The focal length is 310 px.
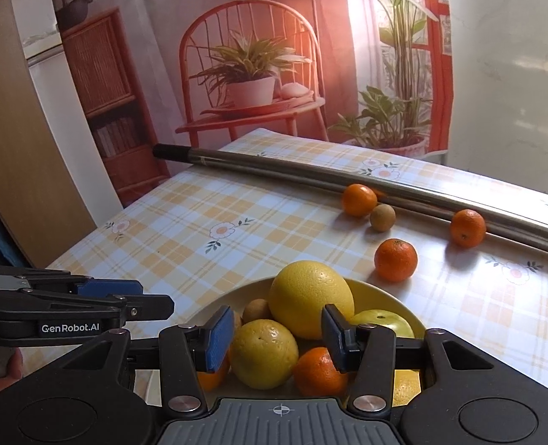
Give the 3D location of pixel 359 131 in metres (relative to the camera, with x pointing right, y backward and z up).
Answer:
(0.282, -0.994, 0.306)

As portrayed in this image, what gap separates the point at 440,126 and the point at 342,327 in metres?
1.14

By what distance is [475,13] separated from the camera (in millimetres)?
814

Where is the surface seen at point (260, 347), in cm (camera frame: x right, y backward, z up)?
(-0.8, -17.9, -7.4)

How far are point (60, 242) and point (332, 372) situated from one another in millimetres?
1203

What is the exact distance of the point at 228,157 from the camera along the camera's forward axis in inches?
18.95

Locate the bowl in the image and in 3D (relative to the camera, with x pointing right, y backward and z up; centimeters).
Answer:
(381, 301), at (7.8, -21.5, -5.7)

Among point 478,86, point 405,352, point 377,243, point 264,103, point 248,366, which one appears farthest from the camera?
point 478,86

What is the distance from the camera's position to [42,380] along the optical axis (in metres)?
0.05

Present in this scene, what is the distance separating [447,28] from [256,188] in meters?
0.94

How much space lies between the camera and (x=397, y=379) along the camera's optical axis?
0.14m

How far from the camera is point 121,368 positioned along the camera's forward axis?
2.62 inches

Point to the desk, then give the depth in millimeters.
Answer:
(208, 213), 400 millimeters

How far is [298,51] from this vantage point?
82.0 cm

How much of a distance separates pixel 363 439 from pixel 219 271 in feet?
0.90

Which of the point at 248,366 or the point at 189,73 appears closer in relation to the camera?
the point at 248,366

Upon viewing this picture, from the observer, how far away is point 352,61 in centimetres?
85.4

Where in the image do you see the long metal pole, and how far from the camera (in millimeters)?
(377,183), 344 millimeters

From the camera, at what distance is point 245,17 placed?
744 millimetres

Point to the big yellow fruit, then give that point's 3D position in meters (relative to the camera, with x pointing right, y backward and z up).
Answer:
[311,299], at (0.024, -0.198, -0.049)

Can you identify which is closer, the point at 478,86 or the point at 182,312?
the point at 182,312
